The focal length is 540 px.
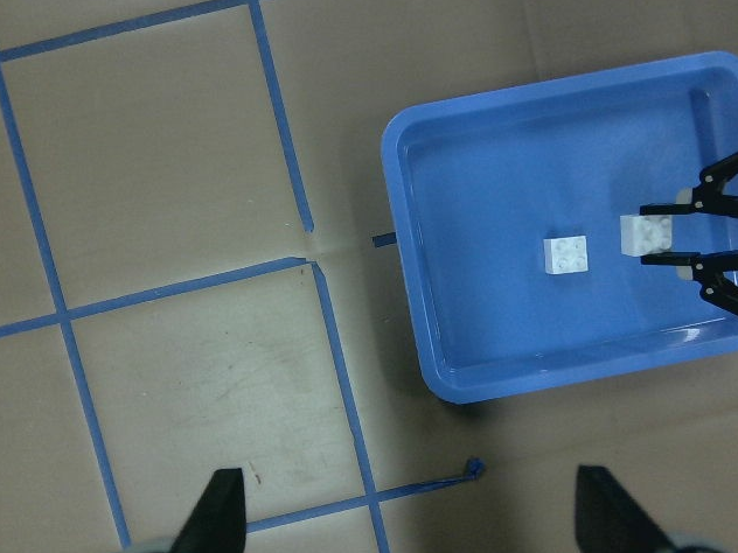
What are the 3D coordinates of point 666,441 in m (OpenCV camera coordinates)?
(0.287, 0.160, 0.520)

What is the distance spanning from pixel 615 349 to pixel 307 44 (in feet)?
1.299

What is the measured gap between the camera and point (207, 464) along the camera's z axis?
1.687ft

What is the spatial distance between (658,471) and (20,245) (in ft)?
2.097

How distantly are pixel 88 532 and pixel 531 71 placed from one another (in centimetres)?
60.2

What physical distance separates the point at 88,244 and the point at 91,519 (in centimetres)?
26.3

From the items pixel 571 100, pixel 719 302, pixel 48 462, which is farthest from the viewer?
pixel 48 462

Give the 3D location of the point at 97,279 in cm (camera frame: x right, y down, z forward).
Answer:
(-25.1, 0.3, 50.1)

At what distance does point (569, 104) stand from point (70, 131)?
1.478 feet

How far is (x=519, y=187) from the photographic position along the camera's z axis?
0.499 m

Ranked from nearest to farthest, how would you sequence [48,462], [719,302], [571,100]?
[719,302]
[571,100]
[48,462]

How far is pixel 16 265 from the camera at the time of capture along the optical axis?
0.498 meters

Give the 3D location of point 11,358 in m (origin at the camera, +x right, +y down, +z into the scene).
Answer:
(-0.333, 0.077, 0.504)

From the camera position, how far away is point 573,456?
0.520m

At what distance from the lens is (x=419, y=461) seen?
0.518 meters

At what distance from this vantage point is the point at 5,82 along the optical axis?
1.598 feet

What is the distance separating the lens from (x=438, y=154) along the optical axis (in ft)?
1.625

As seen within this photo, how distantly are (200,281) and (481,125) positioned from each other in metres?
0.295

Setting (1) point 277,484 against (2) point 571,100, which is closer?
(2) point 571,100

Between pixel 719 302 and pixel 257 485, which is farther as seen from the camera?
pixel 257 485

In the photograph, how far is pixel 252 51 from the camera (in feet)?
1.605

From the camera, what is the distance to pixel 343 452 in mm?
516
